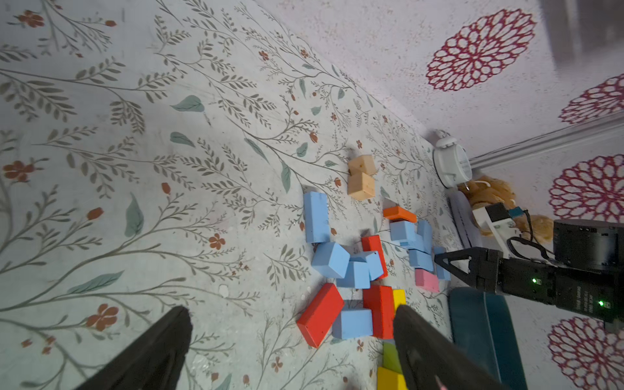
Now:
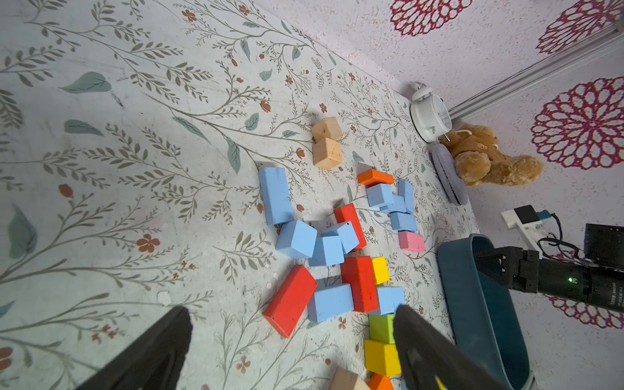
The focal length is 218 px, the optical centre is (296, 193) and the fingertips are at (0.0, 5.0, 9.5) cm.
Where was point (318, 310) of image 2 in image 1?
[343, 328]
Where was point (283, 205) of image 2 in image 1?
[322, 226]
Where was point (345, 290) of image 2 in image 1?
[367, 315]
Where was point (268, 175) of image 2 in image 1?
[313, 198]
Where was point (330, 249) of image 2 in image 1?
[358, 273]
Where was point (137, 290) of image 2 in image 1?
[205, 279]
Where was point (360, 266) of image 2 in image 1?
[382, 295]
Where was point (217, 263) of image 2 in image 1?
[265, 268]
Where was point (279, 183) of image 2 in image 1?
[320, 206]
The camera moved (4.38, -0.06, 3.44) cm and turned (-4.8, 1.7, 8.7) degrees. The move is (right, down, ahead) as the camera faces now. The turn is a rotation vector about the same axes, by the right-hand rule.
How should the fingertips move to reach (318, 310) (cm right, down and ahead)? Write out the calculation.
In image 1: (343, 328)
Lens distortion: small
Corrected for the turn = (343, 328) rotated by (4.8, -1.7, -8.7) degrees = (352, 296)
Shift in x = 352 - 318 = 34 px
Pixels from centre = 352 - 296 = 56 px
Depth = (focal length * move right - pixels from centre * move ahead) / shift = (218 * 4.38 - 56 * 3.44) / 34 = (954.84 - 192.64) / 34 = 762.2 / 34 = 22.4 cm
Right of the camera ~ 2.3 cm
Down from the camera ~ 11.3 cm
From the fingertips = (right, down, depth) - fingertips = (2.3, 11.3, 22.4) - (0.0, 5.0, 9.5) = (2.3, 6.3, 12.9) cm
Between the fingers? no
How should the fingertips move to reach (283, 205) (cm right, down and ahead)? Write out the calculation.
In image 1: (322, 226)
Lens distortion: small
Corrected for the turn = (322, 226) rotated by (4.8, -1.7, -8.7) degrees = (319, 204)
Shift in x = 319 - 283 = 36 px
Pixels from centre = 319 - 296 = 23 px
Depth = (focal length * move right - pixels from centre * move ahead) / shift = (218 * 4.38 - 23 * 3.44) / 36 = (954.84 - 79.12) / 36 = 875.72 / 36 = 24.3 cm
Right of the camera = (x - centre x) * depth / focal length = (283 - 296) * 24.3 / 218 = -1.4 cm
Down from the camera = (y - centre y) * depth / focal length = (205 - 193) * 24.3 / 218 = 1.3 cm
From the fingertips = (right, down, depth) - fingertips = (-1.4, 1.3, 24.3) - (0.0, 5.0, 9.5) = (-1.4, -3.7, 14.8) cm
Between the fingers? no
